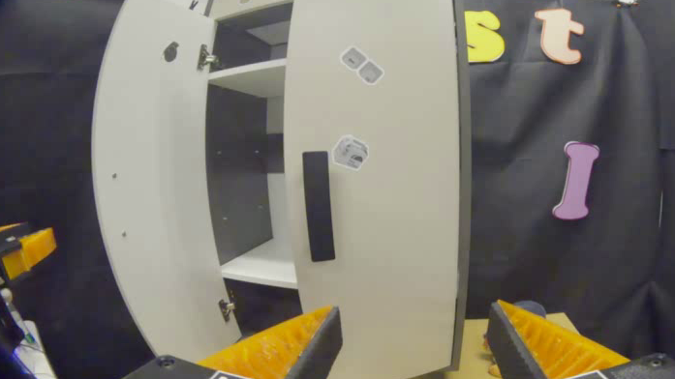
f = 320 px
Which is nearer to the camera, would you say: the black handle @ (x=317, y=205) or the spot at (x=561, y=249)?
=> The black handle @ (x=317, y=205).
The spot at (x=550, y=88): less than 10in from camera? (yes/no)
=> No.
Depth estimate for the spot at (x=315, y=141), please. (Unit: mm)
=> ~402mm.
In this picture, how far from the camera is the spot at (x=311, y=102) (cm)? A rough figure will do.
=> ~39cm.
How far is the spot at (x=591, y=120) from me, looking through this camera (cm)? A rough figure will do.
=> ~73cm.
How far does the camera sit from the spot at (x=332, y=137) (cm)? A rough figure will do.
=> ~41cm.
